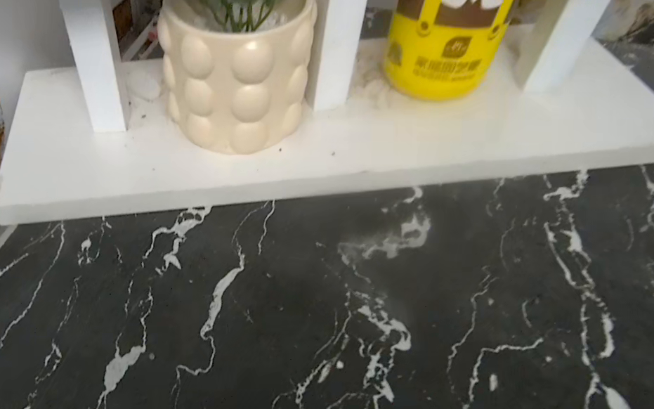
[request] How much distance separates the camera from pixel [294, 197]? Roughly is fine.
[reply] 32cm
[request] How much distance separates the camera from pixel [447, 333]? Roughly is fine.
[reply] 27cm
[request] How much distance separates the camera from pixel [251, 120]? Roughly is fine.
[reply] 30cm
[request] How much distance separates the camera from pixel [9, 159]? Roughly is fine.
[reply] 28cm
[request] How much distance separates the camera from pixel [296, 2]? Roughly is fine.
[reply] 30cm
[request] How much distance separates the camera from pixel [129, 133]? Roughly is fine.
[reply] 31cm
